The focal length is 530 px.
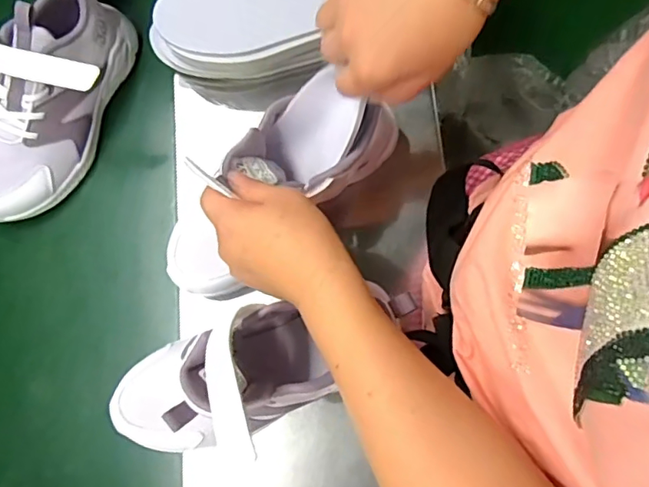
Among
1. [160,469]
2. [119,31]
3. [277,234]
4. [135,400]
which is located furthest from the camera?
[119,31]

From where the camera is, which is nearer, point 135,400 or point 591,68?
point 135,400

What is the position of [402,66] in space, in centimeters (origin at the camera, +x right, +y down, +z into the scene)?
(4.2, -9.6, 28.5)

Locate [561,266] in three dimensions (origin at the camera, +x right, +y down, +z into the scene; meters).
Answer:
(0.112, 0.011, 0.253)

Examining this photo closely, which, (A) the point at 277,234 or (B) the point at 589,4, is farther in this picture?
(B) the point at 589,4

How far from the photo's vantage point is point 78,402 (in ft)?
1.47

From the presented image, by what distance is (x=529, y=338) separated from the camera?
261mm

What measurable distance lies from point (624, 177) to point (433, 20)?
12.6cm

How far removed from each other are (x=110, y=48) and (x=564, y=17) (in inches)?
60.09

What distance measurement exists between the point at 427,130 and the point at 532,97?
22.43 inches

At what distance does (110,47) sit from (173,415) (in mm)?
341

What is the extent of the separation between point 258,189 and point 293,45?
0.16 metres

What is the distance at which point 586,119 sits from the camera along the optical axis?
245mm

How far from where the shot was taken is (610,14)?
1585mm

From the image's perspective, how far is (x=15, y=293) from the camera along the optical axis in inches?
18.47

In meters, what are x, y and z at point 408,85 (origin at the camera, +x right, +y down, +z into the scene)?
(0.048, -0.090, 0.298)

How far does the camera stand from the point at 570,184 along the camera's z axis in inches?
9.88

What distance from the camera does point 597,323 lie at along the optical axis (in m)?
0.19

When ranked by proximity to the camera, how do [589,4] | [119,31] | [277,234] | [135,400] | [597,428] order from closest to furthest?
1. [597,428]
2. [277,234]
3. [135,400]
4. [119,31]
5. [589,4]

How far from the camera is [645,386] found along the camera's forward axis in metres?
0.17

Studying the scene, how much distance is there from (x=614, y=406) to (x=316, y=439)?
0.28 m

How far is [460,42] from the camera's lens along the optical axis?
277 millimetres

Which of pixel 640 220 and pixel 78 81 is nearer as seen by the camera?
pixel 640 220
